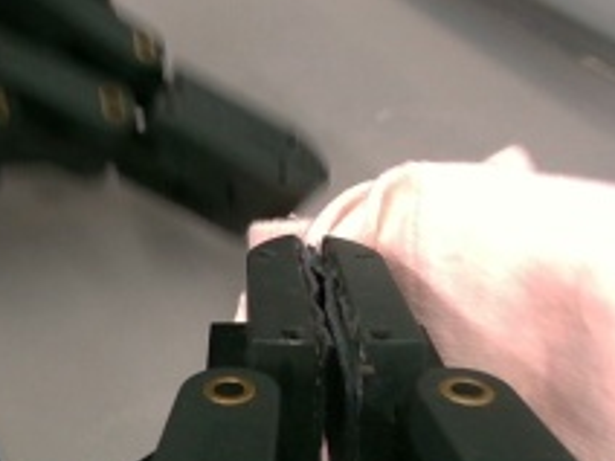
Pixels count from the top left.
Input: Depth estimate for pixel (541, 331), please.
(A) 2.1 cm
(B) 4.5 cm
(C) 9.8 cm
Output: (C)
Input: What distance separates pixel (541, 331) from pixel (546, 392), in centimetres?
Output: 0.9 cm
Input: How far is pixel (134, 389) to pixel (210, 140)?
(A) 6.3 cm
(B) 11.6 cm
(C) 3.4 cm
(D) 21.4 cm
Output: (A)
